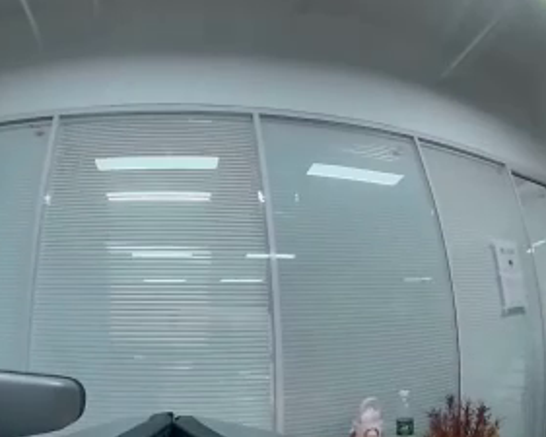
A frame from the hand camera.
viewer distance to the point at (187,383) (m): 0.99
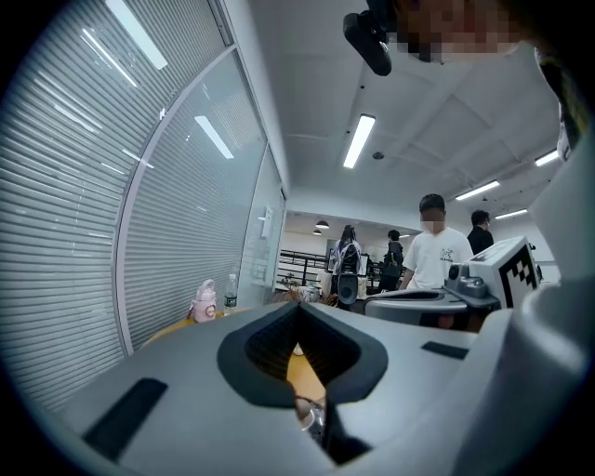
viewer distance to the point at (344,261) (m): 1.75
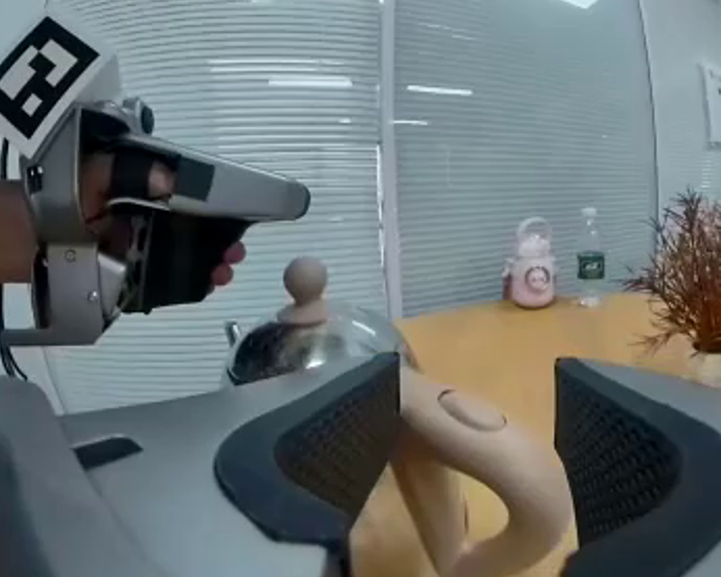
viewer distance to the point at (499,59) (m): 0.68
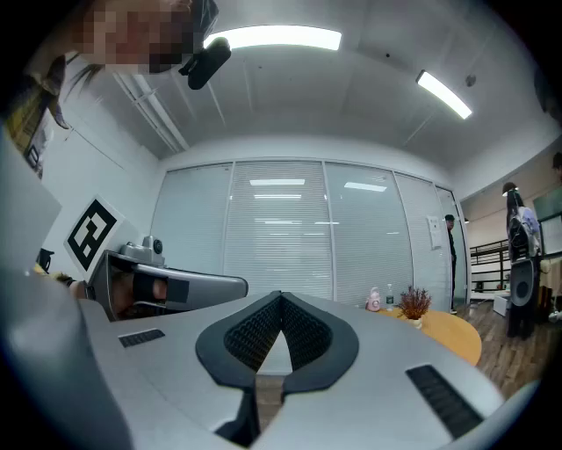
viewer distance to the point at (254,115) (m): 1.71
